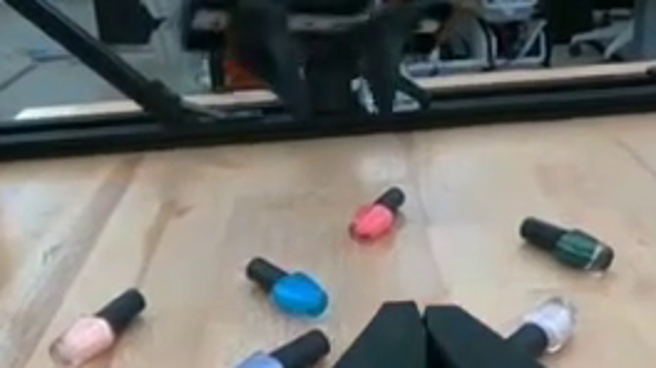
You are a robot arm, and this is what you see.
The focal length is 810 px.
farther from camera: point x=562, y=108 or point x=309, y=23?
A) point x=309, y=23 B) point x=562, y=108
B
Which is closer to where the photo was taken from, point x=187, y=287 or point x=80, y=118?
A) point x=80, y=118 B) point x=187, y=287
B
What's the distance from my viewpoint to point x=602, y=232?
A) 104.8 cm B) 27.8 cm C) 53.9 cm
C
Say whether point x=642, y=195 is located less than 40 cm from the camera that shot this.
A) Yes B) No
B
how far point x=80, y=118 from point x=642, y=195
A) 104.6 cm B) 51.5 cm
B
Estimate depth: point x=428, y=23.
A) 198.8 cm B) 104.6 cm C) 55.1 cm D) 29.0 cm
C
